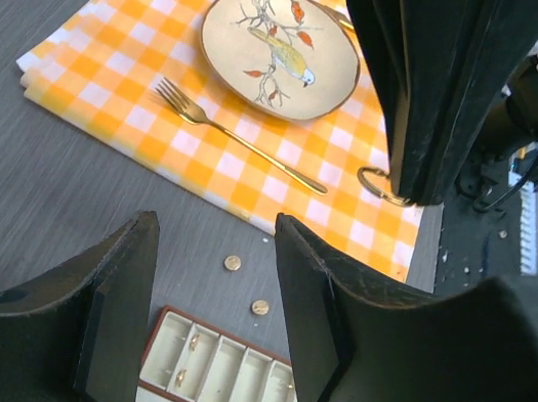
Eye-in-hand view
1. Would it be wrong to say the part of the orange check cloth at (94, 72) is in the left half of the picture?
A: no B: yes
A
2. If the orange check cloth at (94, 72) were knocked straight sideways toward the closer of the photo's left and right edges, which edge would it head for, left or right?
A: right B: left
B
